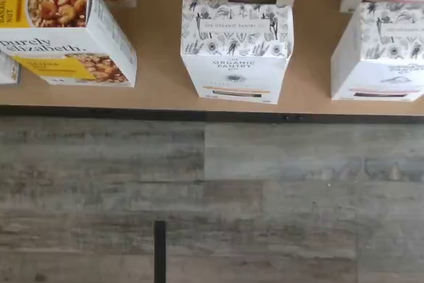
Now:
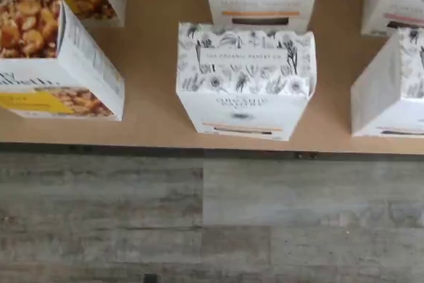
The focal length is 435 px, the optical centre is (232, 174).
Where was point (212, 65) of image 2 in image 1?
[209, 33]
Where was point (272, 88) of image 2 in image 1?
[258, 51]
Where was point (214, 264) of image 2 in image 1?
[214, 212]
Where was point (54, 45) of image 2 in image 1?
[84, 16]
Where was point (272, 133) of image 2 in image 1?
[261, 95]
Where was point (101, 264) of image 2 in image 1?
[117, 212]
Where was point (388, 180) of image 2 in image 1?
[365, 140]
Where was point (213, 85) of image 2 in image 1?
[210, 49]
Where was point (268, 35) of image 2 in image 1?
[254, 8]
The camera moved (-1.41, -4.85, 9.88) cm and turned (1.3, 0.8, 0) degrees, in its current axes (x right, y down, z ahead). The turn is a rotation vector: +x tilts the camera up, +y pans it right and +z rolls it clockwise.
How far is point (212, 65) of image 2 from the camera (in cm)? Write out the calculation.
In image 1: (209, 33)
Lens distortion: small
Without the rotation = (209, 33) rotated by (-1.3, -0.8, 0) degrees = (203, 44)
Shift in y = 44 - 65 = -21 px
Pixels from centre = 44 - 174 = -130 px
Depth = (focal length · move down - pixels from centre · move ahead) / shift = (435 · (-4.85) - (-130) · 9.88) / (-21) = (-2109.75 - (-1284.4)) / (-21) = -825.35 / (-21) = 39.3 cm
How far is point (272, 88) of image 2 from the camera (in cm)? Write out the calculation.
In image 1: (258, 51)
Lens distortion: small
Without the rotation = (258, 51) rotated by (-1.3, -0.8, 0) degrees = (252, 62)
Shift in y = 62 - 88 = -26 px
Pixels from centre = 62 - 174 = -112 px
Depth = (focal length · move down - pixels from centre · move ahead) / shift = (435 · (-4.85) - (-112) · 9.88) / (-26) = (-2109.75 - (-1106.56)) / (-26) = -1003.19 / (-26) = 38.6 cm
